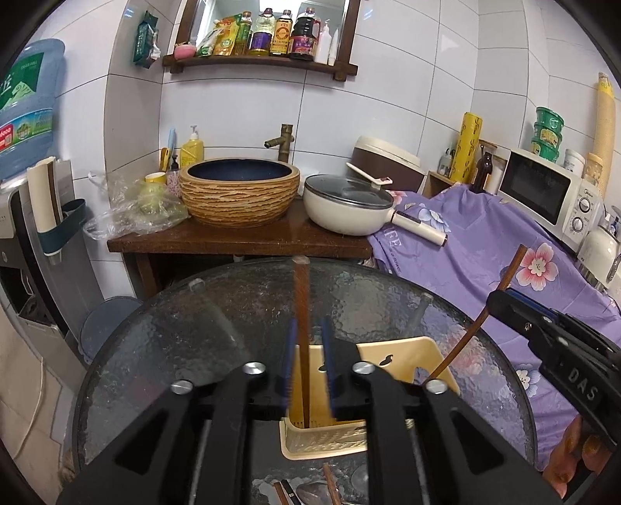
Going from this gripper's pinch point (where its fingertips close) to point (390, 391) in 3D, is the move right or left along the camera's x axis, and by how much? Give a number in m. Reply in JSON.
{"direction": "right", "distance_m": 0.026}

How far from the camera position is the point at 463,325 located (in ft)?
1.436

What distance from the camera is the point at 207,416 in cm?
6.3

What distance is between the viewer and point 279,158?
849 mm

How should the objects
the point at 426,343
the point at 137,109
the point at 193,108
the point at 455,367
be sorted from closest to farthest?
the point at 426,343, the point at 455,367, the point at 137,109, the point at 193,108

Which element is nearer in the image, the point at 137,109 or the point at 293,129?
the point at 137,109

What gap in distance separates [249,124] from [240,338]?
0.825 m

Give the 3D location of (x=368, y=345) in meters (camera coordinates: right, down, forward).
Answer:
(0.050, 0.072, 0.192)

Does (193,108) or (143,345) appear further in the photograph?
(193,108)

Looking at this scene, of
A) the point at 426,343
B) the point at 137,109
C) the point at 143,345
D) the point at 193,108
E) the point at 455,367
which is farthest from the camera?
the point at 193,108

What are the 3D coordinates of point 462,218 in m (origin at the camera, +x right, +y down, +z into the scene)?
(0.602, -0.168, 0.793)

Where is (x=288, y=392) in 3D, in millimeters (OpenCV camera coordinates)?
(-7, 42, 69)

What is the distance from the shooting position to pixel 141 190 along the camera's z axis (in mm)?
565

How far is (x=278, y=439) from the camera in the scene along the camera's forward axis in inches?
8.99

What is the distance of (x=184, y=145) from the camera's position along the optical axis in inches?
29.24

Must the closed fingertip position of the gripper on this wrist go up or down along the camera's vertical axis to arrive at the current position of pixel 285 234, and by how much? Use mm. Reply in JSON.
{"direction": "up", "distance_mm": 109}

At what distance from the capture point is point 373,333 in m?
0.404

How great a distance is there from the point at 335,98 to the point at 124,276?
1054 mm

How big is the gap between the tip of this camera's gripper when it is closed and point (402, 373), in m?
0.150

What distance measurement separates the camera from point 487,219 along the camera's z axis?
0.707 metres

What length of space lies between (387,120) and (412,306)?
84.7cm

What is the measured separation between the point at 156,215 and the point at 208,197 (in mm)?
188

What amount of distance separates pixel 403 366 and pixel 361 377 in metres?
0.174

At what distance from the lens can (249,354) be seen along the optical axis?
0.333 meters

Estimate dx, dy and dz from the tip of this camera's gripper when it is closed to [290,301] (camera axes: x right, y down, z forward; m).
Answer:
(-0.037, 0.041, 0.316)

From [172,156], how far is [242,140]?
29.1cm

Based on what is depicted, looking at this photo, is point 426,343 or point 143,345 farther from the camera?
point 143,345
